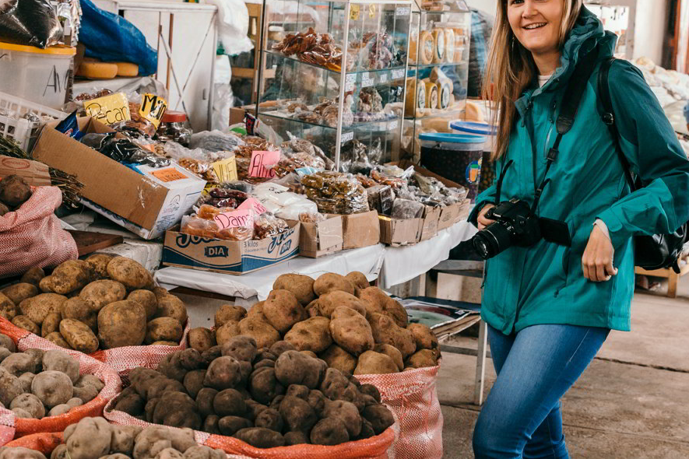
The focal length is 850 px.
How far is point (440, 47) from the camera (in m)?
5.328
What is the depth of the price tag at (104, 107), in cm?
369.8
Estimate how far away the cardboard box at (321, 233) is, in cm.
326.0
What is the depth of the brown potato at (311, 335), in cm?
222.7
